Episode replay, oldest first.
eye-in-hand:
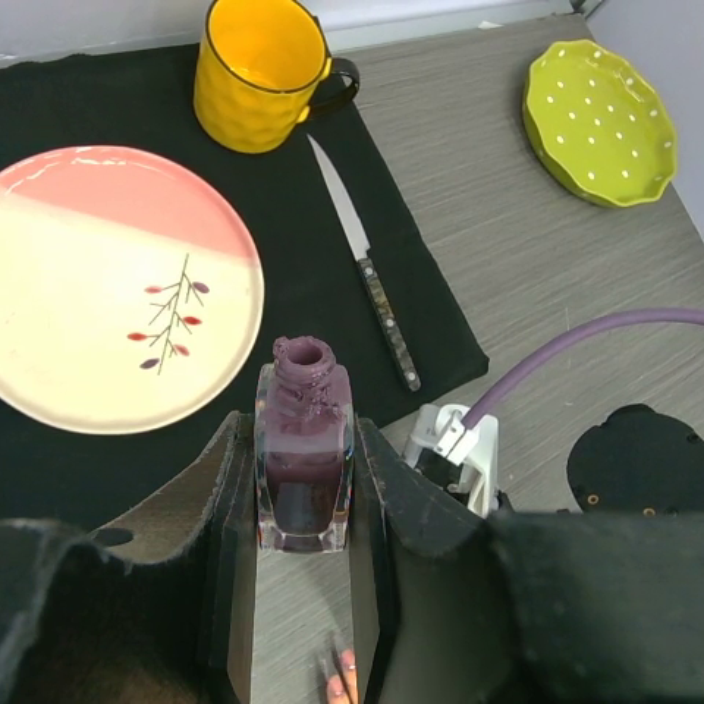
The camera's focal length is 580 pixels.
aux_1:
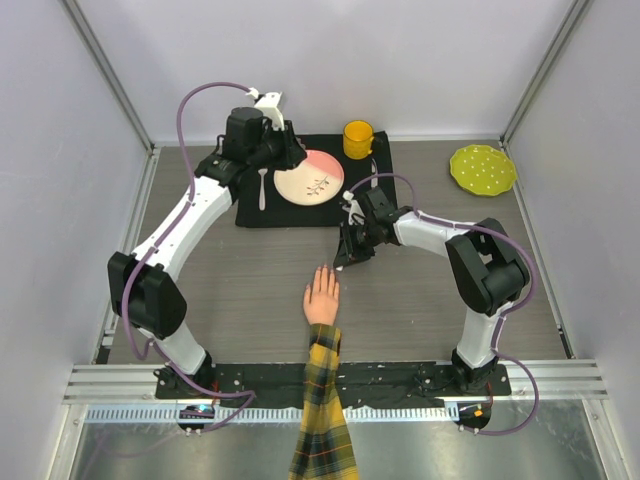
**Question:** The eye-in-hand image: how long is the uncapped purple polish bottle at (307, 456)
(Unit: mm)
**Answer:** around 49 mm

